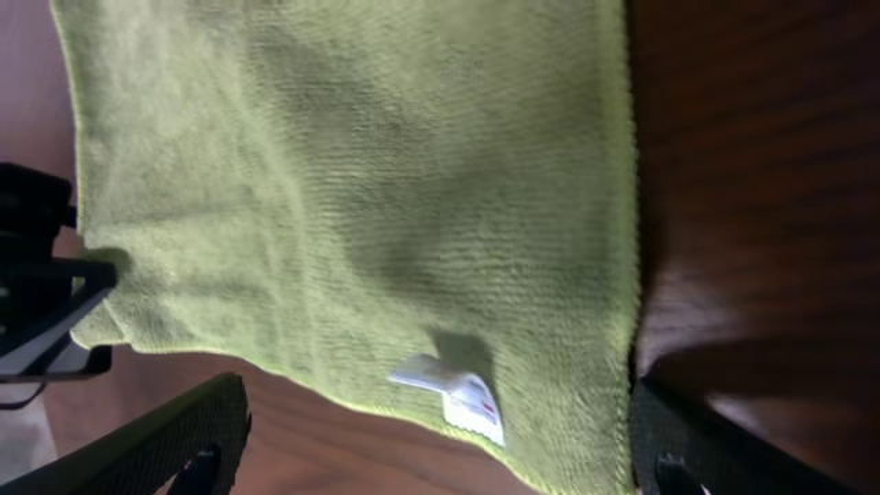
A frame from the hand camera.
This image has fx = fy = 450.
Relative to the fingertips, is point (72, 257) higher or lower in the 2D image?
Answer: In the 2D image, point (72, 257) appears higher than the fingertips.
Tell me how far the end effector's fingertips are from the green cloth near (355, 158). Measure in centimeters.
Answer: Around 7.4 cm to the green cloth.
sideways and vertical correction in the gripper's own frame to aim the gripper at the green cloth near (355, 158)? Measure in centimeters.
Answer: The gripper should go 2.4 cm to the left and 4.0 cm up.
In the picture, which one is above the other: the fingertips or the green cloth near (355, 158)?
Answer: The green cloth near (355, 158) appears above the fingertips in the picture.
